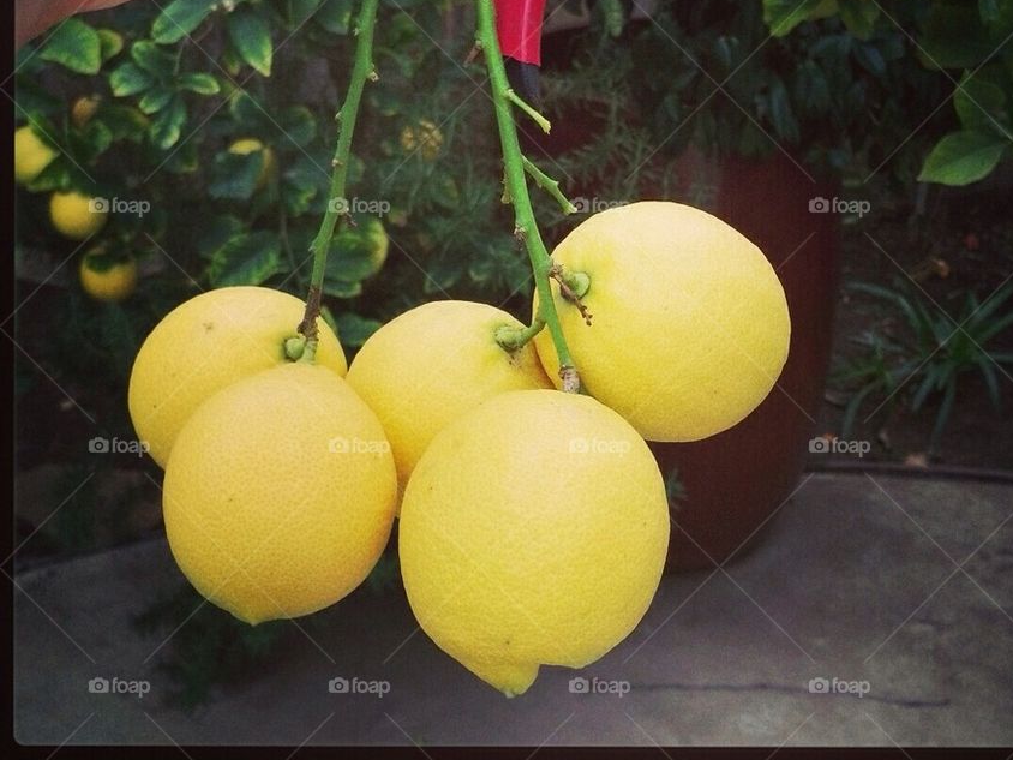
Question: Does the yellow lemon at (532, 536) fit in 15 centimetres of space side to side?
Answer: Yes.

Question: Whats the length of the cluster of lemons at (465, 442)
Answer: Looks like 16.5 centimetres.

